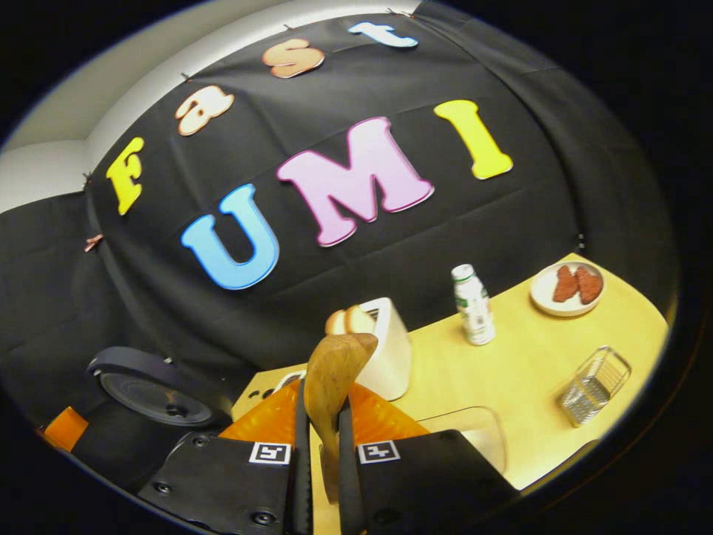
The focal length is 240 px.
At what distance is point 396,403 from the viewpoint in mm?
422

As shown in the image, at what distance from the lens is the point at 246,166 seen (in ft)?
2.02

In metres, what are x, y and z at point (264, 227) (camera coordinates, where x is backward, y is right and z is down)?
(-0.666, -0.273, -0.140)

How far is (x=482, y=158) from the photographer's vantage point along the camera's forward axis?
0.60 metres

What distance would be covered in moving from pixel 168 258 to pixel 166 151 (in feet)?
1.55

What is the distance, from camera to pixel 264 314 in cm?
73.7

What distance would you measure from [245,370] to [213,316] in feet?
0.88

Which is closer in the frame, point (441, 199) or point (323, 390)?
point (323, 390)

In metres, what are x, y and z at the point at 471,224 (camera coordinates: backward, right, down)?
(-0.663, 0.358, -0.150)

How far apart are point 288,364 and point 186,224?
0.68m

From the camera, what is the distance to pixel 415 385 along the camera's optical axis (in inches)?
17.88

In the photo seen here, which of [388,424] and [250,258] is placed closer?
[388,424]

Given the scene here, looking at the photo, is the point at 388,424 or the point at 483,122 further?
the point at 483,122

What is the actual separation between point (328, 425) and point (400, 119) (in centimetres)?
78.1

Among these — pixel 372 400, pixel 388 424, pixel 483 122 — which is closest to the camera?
pixel 388 424

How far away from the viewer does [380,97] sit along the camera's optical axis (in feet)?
1.83

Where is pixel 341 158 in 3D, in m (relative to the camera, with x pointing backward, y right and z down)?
(-0.618, -0.034, -0.353)

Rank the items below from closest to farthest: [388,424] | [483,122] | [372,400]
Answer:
[388,424] → [372,400] → [483,122]

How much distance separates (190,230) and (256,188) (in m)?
0.29

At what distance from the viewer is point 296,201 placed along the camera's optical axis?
0.65 m

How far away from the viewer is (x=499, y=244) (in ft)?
2.22

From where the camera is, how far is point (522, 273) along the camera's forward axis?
0.70 m

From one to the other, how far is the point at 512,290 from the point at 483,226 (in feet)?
0.78
